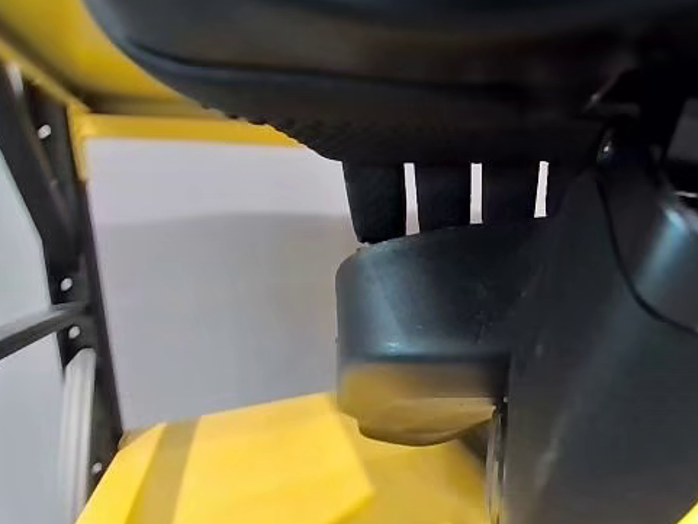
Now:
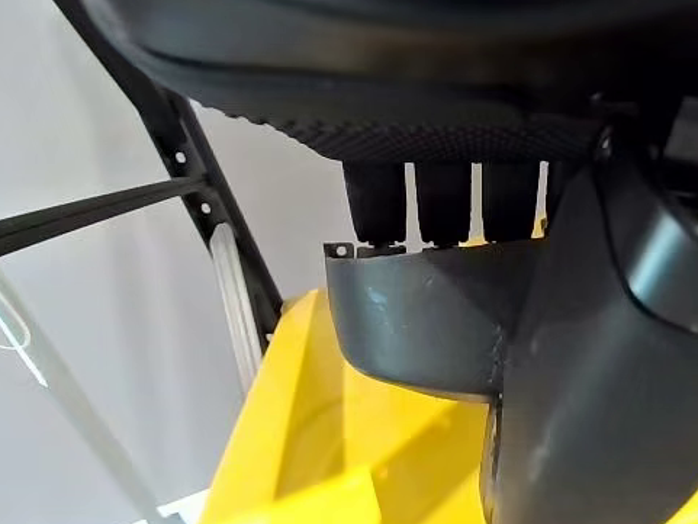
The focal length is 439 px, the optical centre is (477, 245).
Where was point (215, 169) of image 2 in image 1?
[98, 300]
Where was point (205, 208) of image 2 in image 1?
[74, 332]
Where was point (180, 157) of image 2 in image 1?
[66, 283]
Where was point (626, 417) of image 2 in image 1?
on the gripper
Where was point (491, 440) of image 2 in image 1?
on the gripper
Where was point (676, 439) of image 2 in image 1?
on the gripper
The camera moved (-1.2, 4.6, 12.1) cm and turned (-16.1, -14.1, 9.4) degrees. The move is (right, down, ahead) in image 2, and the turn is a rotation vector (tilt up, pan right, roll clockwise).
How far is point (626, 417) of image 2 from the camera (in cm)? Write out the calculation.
Same point in image 1: it moves with the camera, so can't triangulate
Depth ~ 6.6 cm
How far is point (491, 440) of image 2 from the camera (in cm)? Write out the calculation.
Same point in image 1: it moves with the camera, so can't triangulate
Depth ~ 9.6 cm
